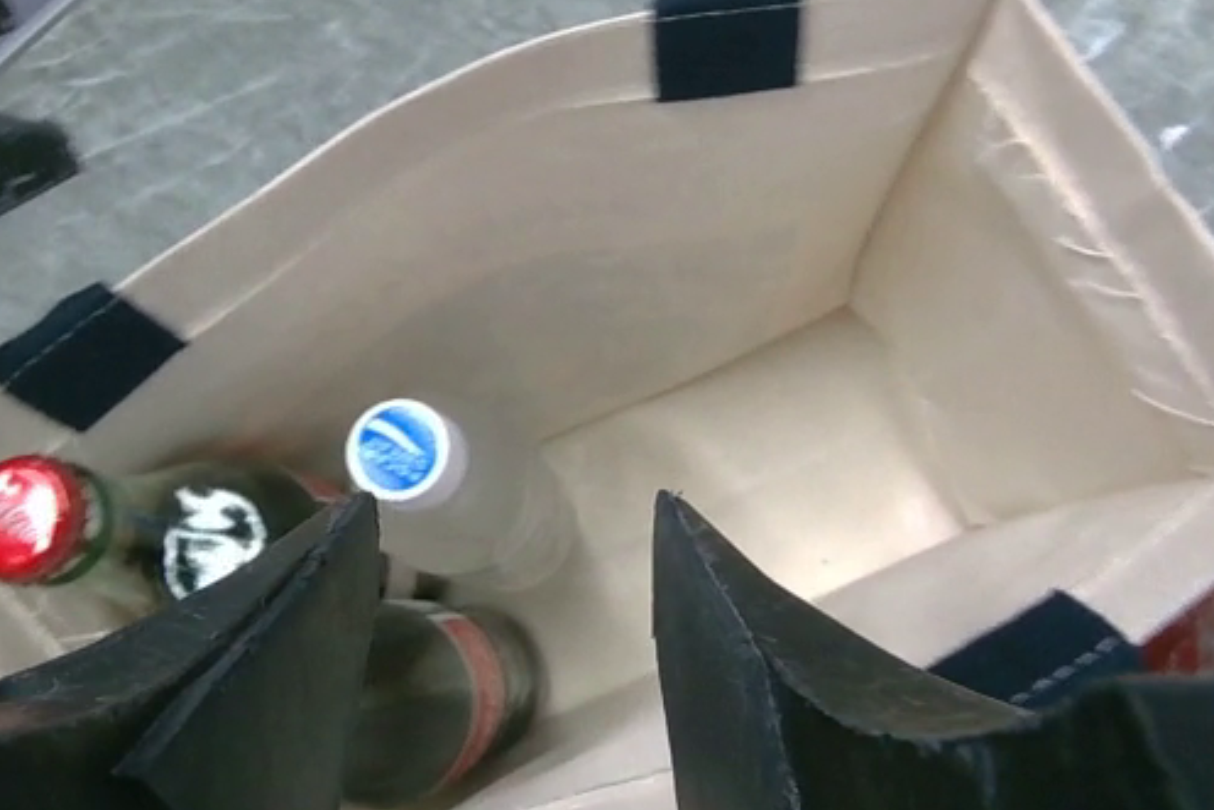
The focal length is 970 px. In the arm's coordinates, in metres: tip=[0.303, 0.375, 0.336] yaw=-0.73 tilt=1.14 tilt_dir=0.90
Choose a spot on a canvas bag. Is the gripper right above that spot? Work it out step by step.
Canvas bag: pixel (958, 444)
Spot straight below the gripper: (630, 605)
Offset right in the picture ≈ 0.140 m
Offset up in the picture ≈ 0.061 m
Picture right, in the arm's axes = (cos(yaw), sin(yaw)) = (cos(-0.73), sin(-0.73)) = (0.745, -0.667)
Picture up, in the arm's axes = (-sin(yaw), cos(yaw)) = (0.667, 0.745)
Move = offset right × picture right + offset up × picture up = 0.140 × (0.745, -0.667) + 0.061 × (0.667, 0.745) = (0.145, -0.048) m
Target = tip + move = (0.303, 0.375) + (0.145, -0.048) = (0.448, 0.327) m
Distance to move = √(0.145² + (-0.048)²) = 0.153 m
Lined up (within 0.02 m)? 0.153 ≥ 0.02, so no
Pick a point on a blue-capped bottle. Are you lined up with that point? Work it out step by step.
Blue-capped bottle: pixel (473, 510)
Spot straight below the gripper: (630, 605)
Offset right in the picture ≈ -0.038 m
Offset up in the picture ≈ 0.022 m
Picture right, in the arm's axes = (cos(yaw), sin(yaw)) = (cos(-0.73), sin(-0.73)) = (0.745, -0.667)
Picture up, in the arm's axes = (-sin(yaw), cos(yaw)) = (0.667, 0.745)
Move = offset right × picture right + offset up × picture up = -0.038 × (0.745, -0.667) + 0.022 × (0.667, 0.745) = (-0.014, 0.042) m
Target = tip + move = (0.303, 0.375) + (-0.014, 0.042) = (0.289, 0.417) m
Distance to move = √((-0.014)² + 0.042²) = 0.044 m
Lined up (within 0.02 m)? 0.044 ≥ 0.02, so no
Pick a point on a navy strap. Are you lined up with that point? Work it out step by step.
Navy strap: pixel (94, 351)
Spot straight below the gripper: (630, 605)
Offset right in the picture ≈ -0.120 m
Offset up in the picture ≈ 0.053 m
Picture right, in the arm's axes = (cos(yaw), sin(yaw)) = (cos(-0.73), sin(-0.73)) = (0.745, -0.667)
Picture up, in the arm's axes = (-sin(yaw), cos(yaw)) = (0.667, 0.745)
Move = offset right × picture right + offset up × picture up = -0.120 × (0.745, -0.667) + 0.053 × (0.667, 0.745) = (-0.054, 0.120) m
Target = tip + move = (0.303, 0.375) + (-0.054, 0.120) = (0.249, 0.495) m
Distance to move = √((-0.054)² + 0.120²) = 0.132 m
Lined up (within 0.02 m)? 0.132 ≥ 0.02, so no
